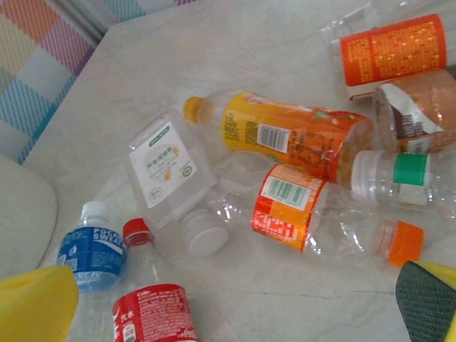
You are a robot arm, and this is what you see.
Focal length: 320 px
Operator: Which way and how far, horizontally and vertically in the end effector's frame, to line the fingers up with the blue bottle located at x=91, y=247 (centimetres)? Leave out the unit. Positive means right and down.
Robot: [-13.8, 14.2]
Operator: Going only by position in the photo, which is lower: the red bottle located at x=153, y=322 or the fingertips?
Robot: the red bottle located at x=153, y=322
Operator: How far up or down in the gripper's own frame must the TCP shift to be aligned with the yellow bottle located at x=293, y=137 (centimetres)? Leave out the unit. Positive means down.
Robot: 2.6
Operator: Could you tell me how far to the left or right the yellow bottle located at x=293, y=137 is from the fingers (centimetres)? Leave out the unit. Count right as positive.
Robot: 4.7
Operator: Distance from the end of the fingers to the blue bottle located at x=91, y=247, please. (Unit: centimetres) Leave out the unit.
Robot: 26.3
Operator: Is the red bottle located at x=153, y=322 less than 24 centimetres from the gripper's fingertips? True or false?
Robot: true
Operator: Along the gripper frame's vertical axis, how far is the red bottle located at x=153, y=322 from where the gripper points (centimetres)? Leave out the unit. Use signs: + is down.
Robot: 14.0
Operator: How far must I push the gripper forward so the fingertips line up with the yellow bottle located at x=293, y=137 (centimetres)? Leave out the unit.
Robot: 17.1
